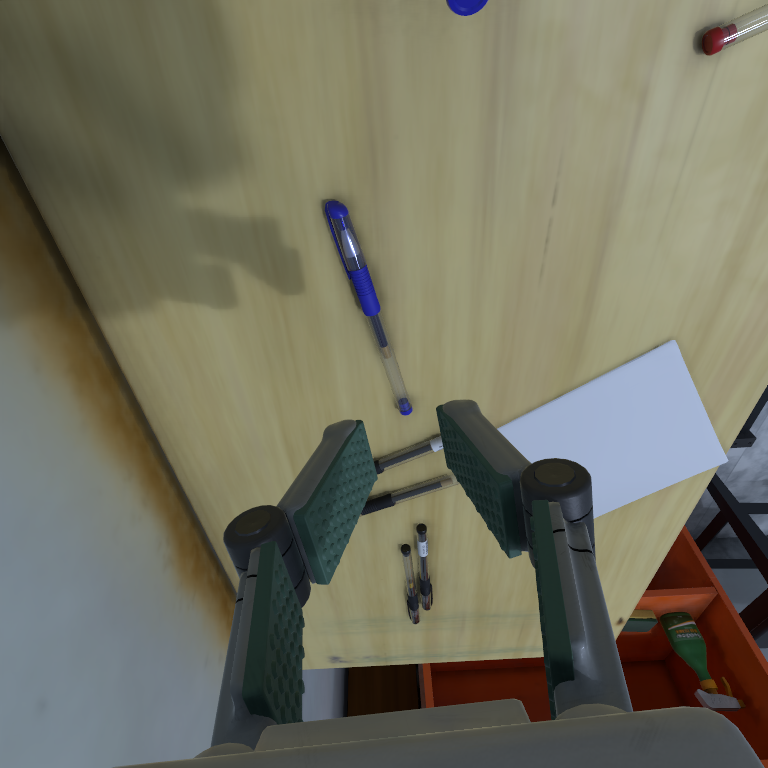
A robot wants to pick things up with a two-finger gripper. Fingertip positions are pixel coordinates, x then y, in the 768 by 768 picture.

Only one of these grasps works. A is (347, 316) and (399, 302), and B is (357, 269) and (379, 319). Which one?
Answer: A

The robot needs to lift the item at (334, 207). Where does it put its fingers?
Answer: [[334, 293], [392, 275]]

